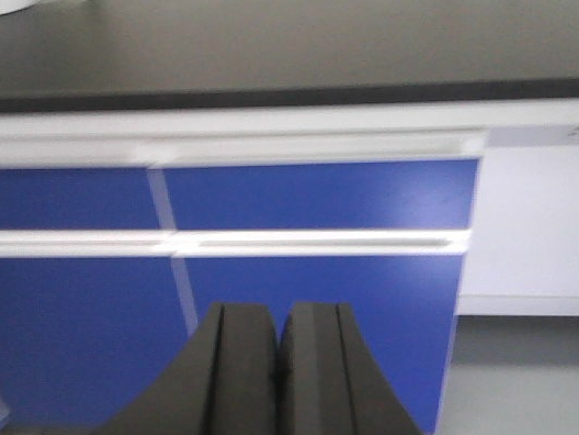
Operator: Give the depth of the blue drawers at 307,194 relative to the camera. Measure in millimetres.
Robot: 648
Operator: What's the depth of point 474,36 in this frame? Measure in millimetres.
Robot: 631
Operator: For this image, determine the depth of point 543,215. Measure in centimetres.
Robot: 116.7
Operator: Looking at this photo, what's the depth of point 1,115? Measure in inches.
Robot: 23.6
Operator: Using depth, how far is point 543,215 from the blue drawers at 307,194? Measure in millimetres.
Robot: 734
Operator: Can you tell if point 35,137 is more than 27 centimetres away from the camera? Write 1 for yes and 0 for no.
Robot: 1
